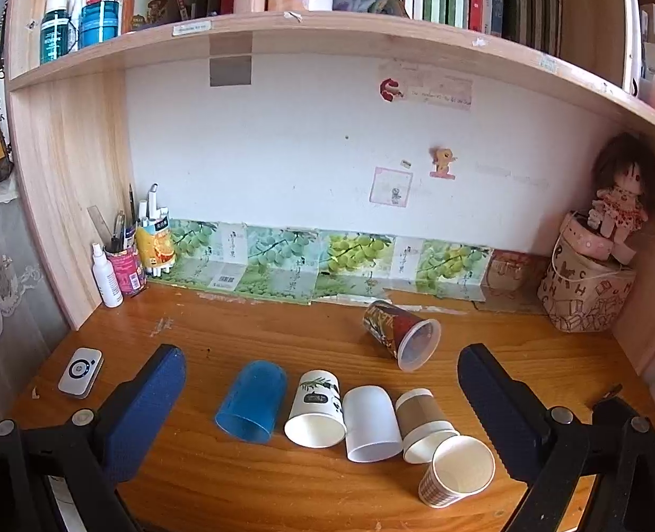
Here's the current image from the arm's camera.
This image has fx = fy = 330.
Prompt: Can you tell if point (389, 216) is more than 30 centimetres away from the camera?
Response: yes

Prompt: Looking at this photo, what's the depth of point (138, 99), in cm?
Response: That's 51.7 centimetres.

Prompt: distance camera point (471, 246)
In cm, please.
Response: 62.9 centimetres from the camera.

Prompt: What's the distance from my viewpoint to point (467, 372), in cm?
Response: Roughly 10.1 centimetres from the viewpoint.

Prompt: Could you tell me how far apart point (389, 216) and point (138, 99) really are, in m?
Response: Looks like 0.567 metres.

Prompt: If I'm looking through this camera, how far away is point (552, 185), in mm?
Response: Point (552, 185) sits about 537 millimetres away.

